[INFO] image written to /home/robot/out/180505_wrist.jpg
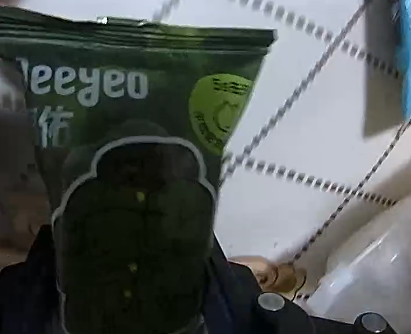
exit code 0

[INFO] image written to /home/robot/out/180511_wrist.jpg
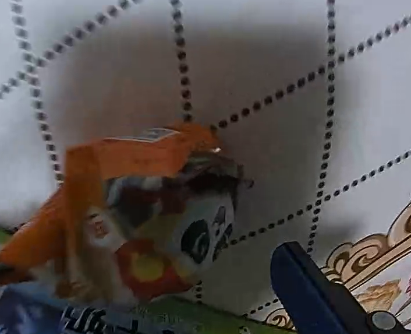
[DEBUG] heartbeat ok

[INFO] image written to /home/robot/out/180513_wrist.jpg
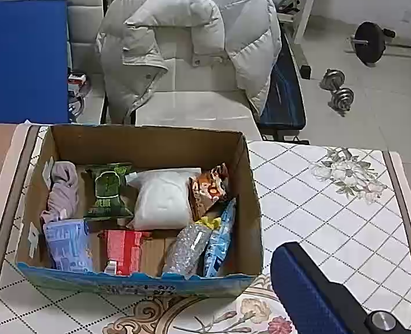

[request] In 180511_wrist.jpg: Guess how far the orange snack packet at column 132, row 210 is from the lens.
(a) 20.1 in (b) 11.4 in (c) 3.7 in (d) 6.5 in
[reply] c
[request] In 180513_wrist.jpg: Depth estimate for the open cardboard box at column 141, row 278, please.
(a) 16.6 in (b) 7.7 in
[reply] a
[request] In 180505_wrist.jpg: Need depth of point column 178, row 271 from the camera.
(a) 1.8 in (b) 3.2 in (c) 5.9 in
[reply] b
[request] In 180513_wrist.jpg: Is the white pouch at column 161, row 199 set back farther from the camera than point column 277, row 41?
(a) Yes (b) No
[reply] b
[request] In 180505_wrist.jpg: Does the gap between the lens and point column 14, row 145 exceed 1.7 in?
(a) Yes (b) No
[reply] a
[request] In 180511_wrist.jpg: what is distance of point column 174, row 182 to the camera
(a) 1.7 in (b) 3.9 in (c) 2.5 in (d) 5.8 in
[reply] b
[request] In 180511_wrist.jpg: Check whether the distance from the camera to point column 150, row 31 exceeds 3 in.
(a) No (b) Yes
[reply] b
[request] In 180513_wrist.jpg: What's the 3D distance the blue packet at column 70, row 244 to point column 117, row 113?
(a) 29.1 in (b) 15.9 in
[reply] a
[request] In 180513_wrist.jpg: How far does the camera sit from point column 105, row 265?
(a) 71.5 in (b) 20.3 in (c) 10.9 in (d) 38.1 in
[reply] b
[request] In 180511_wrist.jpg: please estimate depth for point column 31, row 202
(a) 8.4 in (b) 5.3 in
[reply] b
